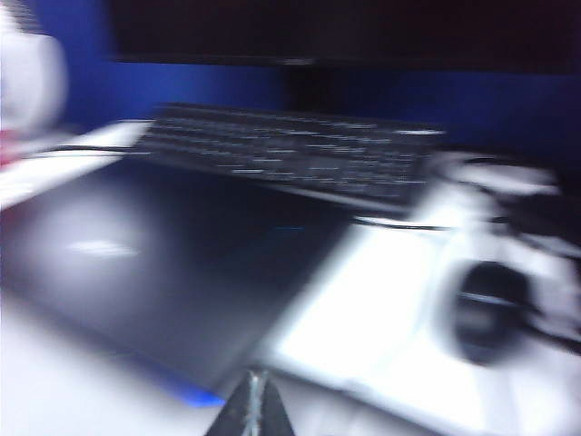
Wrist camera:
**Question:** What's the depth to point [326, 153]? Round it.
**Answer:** Approximately 0.51 meters

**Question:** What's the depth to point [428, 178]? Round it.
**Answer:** Approximately 0.47 meters

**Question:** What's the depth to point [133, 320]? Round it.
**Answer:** Approximately 0.29 meters

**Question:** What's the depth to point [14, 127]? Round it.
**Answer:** Approximately 0.69 meters

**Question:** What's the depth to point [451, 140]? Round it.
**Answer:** Approximately 0.64 meters

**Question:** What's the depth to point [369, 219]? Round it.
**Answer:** Approximately 0.45 meters

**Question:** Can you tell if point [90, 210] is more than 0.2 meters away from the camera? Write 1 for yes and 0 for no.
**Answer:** 1

